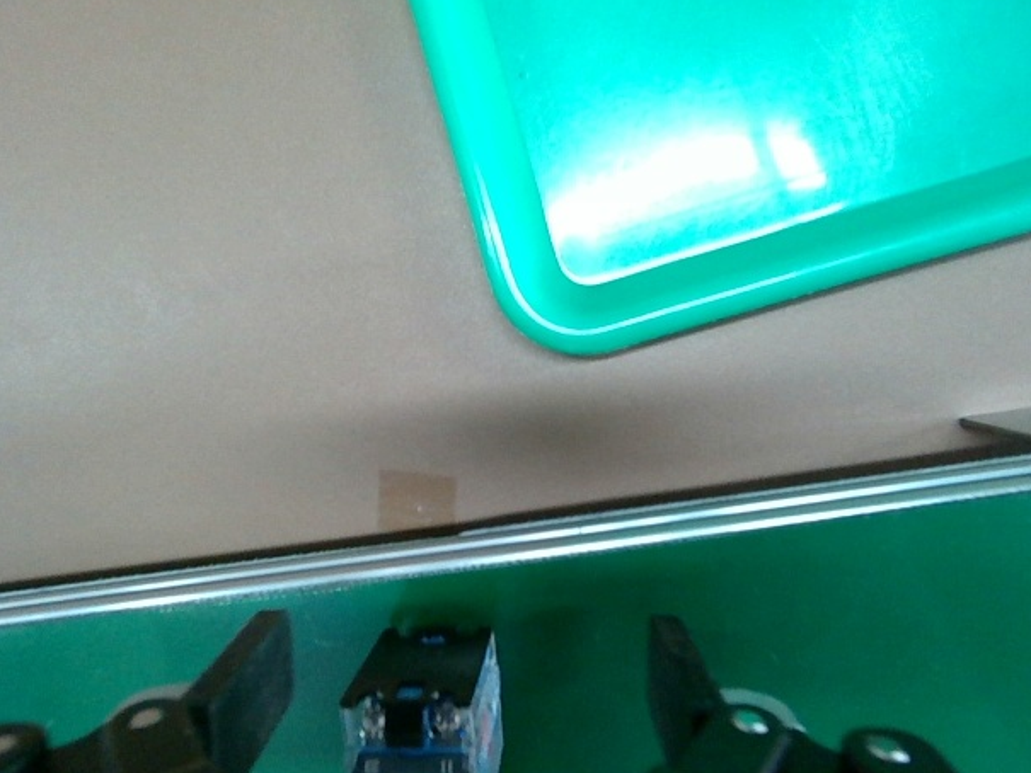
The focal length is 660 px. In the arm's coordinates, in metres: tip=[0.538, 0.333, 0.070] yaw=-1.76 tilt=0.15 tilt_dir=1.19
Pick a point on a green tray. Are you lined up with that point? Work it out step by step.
Green tray: pixel (549, 292)
Spot straight below the gripper: (475, 636)
Offset right in the picture ≈ 0.013 m
Offset up in the picture ≈ 0.089 m
Picture right, in the arm's axes = (cos(yaw), sin(yaw)) = (cos(-1.76), sin(-1.76)) = (-0.188, -0.982)
Picture up, in the arm's axes = (-sin(yaw), cos(yaw)) = (0.982, -0.188)
Move = offset right * picture right + offset up * picture up = 0.013 * (-0.188, -0.982) + 0.089 * (0.982, -0.188) = (0.085, -0.029) m
New position = tip + move = (0.538, 0.333) + (0.085, -0.029) = (0.623, 0.304) m
Length of the move = sqrt(0.085^2 + (-0.029)^2) = 0.090 m
Lined up (within 0.02 m)? 0.090 >= 0.02, so no
